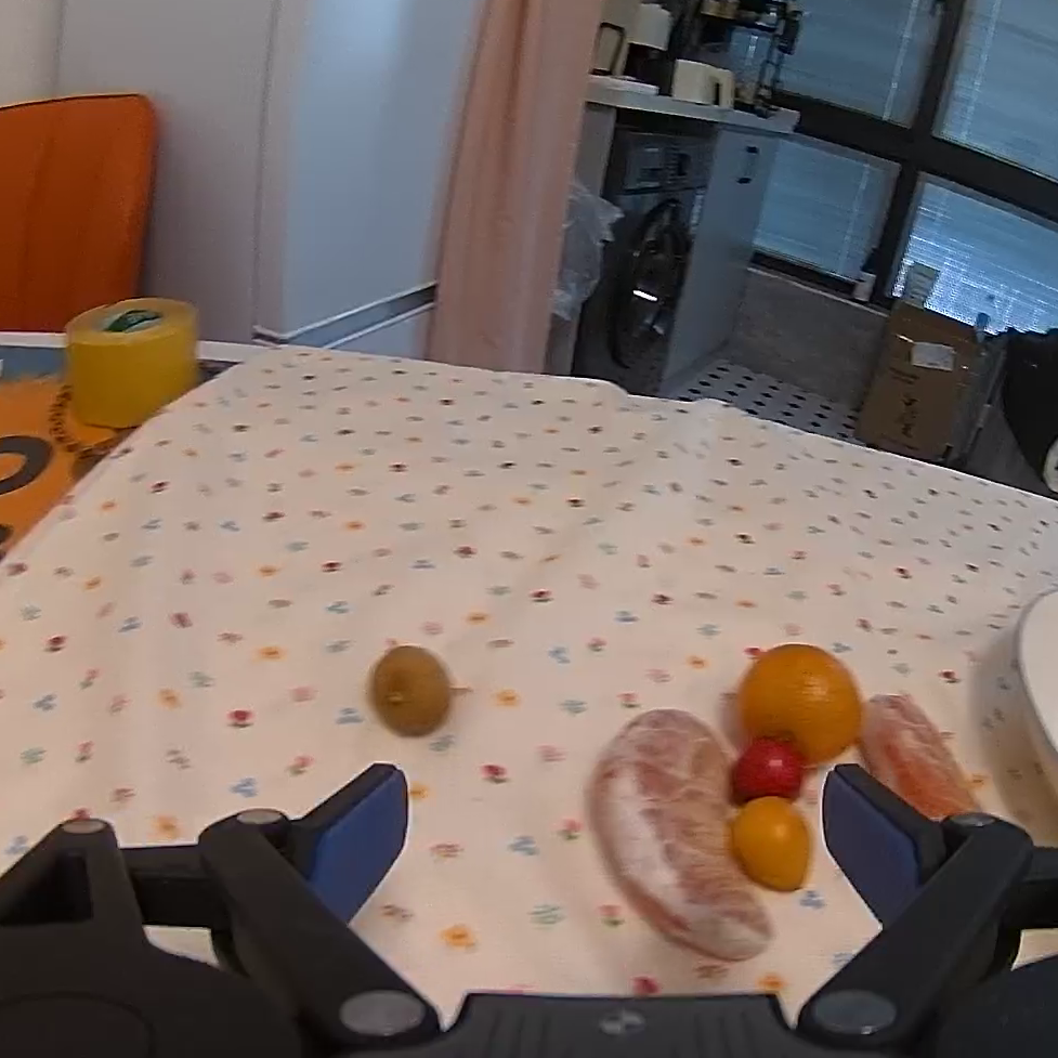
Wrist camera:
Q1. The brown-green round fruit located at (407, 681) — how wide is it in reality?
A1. around 2.6 cm

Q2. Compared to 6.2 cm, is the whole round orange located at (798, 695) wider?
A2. no

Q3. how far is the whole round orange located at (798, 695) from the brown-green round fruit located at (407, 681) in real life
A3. around 12.4 cm

